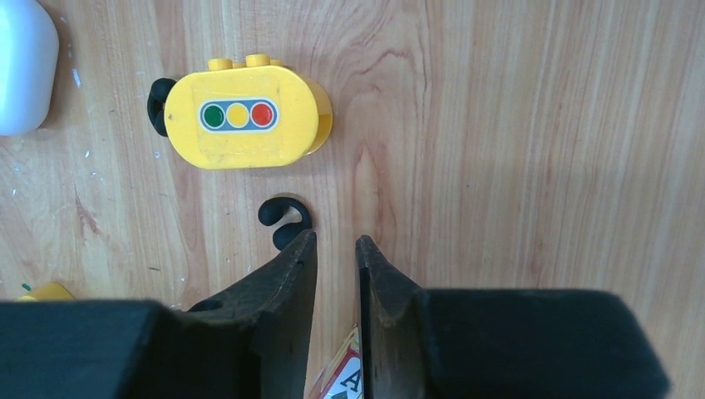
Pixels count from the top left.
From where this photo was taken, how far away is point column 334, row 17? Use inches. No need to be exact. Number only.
6
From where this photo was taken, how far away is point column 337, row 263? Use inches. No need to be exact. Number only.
7
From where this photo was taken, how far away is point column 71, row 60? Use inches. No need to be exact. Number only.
7
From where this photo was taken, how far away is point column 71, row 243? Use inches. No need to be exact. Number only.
8
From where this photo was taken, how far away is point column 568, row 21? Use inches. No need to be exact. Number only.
6
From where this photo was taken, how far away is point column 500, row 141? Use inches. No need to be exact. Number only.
6
